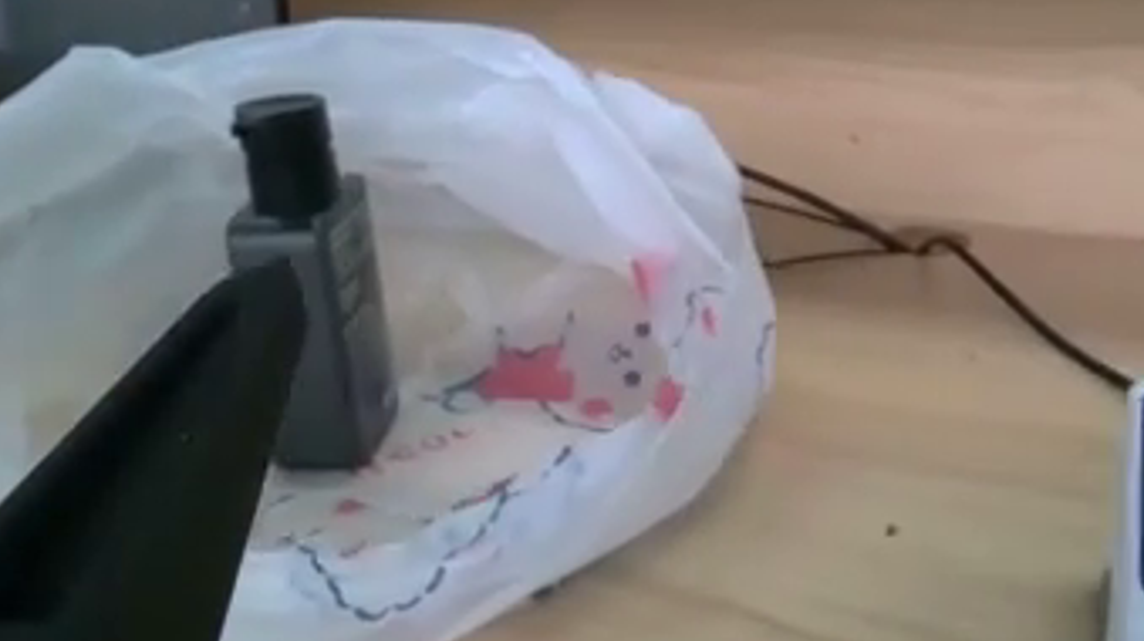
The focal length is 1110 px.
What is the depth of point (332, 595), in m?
0.319
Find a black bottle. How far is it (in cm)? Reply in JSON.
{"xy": [305, 220], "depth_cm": 38.8}
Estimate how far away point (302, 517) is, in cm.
38.6
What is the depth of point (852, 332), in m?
0.515
